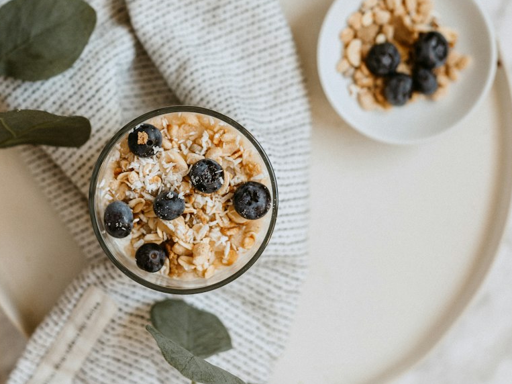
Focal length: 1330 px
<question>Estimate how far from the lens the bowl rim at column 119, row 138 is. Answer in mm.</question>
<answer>About 578 mm.</answer>
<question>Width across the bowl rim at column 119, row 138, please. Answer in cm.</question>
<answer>About 8.2 cm.</answer>
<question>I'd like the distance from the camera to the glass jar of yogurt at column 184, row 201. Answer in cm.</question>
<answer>About 56.3 cm.</answer>
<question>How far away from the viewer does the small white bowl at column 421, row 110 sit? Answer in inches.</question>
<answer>About 25.5 in.</answer>
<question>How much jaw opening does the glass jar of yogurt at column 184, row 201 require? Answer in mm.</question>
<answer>About 80 mm.</answer>
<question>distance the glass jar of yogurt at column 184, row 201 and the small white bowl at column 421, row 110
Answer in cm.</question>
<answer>About 14.7 cm.</answer>
